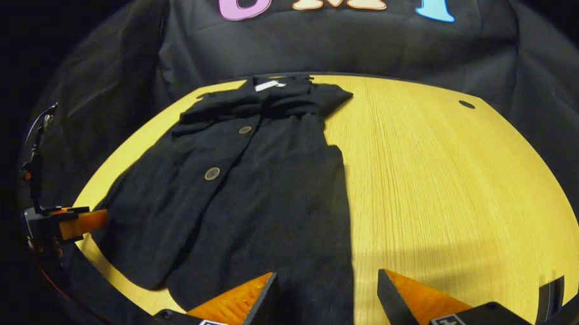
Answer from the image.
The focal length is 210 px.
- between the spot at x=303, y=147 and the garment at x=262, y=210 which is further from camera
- The more distant is the spot at x=303, y=147.
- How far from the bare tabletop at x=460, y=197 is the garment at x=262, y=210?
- Roughly 225 mm in a straight line.
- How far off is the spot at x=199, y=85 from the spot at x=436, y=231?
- Looks like 1155 mm.
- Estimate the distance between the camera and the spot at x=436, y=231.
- Close to 154 mm.
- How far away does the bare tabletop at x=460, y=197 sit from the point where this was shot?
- That's 182 mm.
